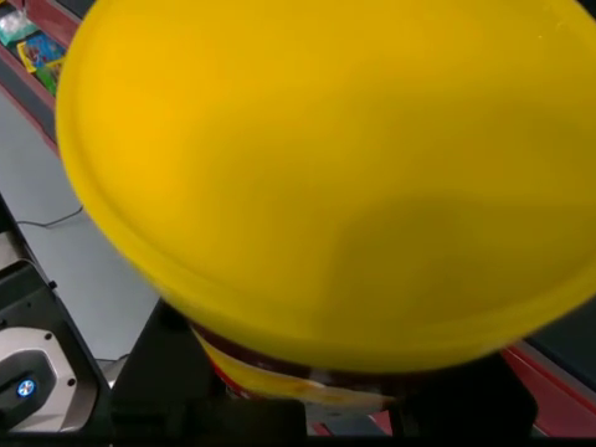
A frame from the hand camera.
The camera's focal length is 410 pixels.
1. Which is farther from the spot the photo was taken from, the point at (8, 45) or the point at (45, 251)?
A: the point at (8, 45)
B: the point at (45, 251)
B
2. What distance separates the point at (57, 176) from the camera?
A: 85 centimetres
B: 143 centimetres
C: 408 centimetres
D: 241 centimetres
B
3. Distance of the point at (101, 348) from camera < 86 centimetres?
A: No
B: Yes
A
4. Please verify whether the lens is less than 37 centimetres from the point at (558, 389).
A: No
B: Yes
B
